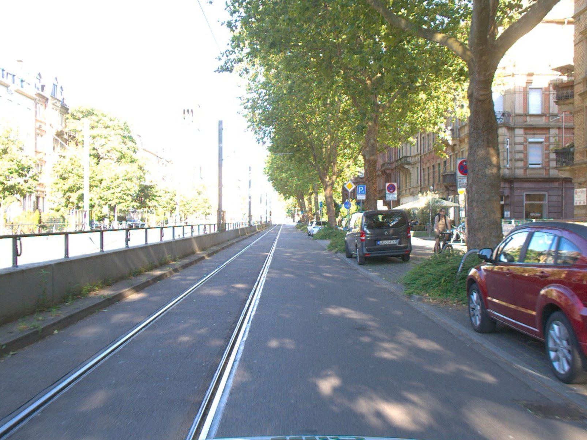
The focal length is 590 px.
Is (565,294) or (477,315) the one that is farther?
(477,315)

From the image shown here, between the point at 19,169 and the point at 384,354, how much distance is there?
4201cm

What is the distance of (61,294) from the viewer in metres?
9.39

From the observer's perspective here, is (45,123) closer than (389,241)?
No

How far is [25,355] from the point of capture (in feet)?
23.3

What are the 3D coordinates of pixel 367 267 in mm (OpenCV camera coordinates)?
(2653, 1645, 21390)

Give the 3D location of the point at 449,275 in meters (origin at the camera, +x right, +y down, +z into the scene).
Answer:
(3.08, 1.04, 11.68)

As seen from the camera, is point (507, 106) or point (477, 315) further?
point (507, 106)

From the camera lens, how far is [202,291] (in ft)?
48.0

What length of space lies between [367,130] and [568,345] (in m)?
23.5

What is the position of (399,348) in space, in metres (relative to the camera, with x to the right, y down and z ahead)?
(1.41, 1.63, 7.88)

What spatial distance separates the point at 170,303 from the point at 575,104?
28568 millimetres

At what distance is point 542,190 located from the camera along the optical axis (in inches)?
1842

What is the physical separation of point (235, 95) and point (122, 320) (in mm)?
35920

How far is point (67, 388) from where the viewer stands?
20.0ft

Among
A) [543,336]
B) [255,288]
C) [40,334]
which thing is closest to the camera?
[543,336]

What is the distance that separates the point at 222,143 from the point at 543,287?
98.5 ft

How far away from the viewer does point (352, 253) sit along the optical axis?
952 inches

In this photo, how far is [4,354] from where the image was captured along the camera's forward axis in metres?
7.09

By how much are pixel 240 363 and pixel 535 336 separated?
3.43 metres

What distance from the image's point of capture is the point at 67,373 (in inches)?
264

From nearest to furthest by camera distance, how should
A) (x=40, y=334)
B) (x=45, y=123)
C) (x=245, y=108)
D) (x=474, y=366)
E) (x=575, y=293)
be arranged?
(x=575, y=293)
(x=474, y=366)
(x=40, y=334)
(x=245, y=108)
(x=45, y=123)

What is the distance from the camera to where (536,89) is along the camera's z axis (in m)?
46.9
